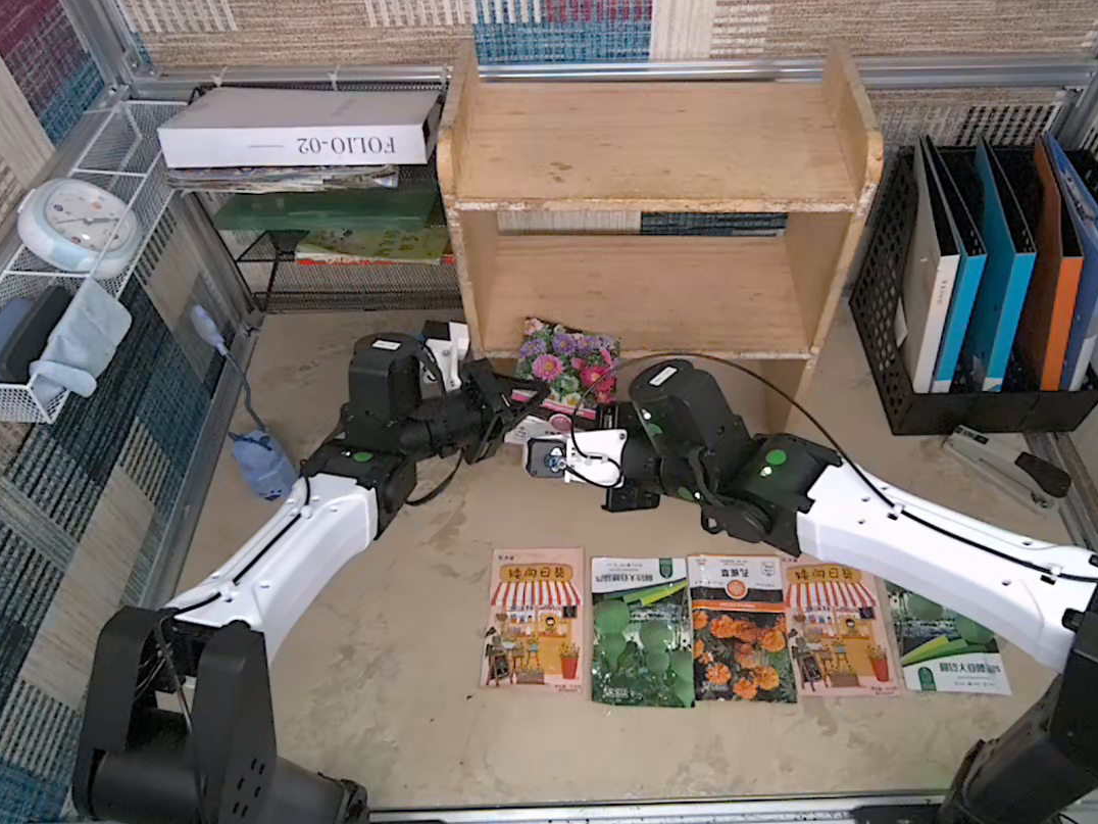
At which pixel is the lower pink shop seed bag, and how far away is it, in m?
(534, 634), 0.893 m
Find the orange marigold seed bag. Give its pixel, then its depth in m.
(741, 649), 0.877 m
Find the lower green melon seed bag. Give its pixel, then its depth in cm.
(643, 656), 87.4 cm
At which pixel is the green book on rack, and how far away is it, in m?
(336, 221), 0.953 m
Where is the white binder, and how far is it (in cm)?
(932, 282), 86.6 cm
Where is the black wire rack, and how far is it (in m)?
(373, 235), 1.039 m
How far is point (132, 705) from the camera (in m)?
0.437
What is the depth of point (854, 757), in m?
0.815
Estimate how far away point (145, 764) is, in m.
0.443
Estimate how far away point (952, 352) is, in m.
0.957
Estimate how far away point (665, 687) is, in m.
0.853
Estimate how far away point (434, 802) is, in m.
0.788
